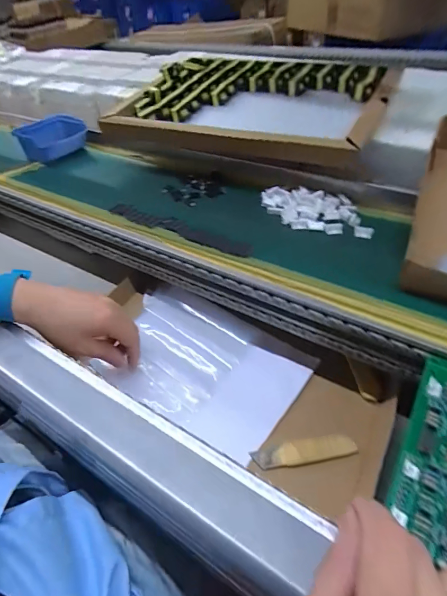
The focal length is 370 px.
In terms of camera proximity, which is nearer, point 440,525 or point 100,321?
point 440,525

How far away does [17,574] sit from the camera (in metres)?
0.283

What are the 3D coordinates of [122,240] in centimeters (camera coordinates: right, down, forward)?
(-13.0, -7.5, 47.1)

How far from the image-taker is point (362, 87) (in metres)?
0.528

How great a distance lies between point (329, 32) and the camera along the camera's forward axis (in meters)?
1.490

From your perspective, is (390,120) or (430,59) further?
(430,59)

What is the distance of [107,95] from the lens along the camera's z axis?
73.1 cm

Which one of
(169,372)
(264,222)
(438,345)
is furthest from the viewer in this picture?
(264,222)

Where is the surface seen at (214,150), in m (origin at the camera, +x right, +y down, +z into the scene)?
(-0.013, -0.214, 0.534)

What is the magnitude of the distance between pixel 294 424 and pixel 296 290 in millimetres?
134

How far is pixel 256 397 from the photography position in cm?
39.9

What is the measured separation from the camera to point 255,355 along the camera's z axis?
1.437 feet

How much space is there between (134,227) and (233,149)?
0.175 meters

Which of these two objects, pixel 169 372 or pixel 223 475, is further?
pixel 169 372

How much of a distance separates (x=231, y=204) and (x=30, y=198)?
1.001 ft

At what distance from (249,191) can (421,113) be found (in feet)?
0.908

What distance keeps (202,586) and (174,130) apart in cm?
52.3

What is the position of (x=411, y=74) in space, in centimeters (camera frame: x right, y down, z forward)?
(31.7, -37.7, 62.7)

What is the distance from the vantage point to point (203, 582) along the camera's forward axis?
1.084ft

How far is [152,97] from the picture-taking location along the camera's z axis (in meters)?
0.591

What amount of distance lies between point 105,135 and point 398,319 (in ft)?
1.984

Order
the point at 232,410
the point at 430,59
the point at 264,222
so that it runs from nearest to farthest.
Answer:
the point at 232,410 → the point at 264,222 → the point at 430,59

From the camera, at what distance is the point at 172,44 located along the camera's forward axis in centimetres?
150.0
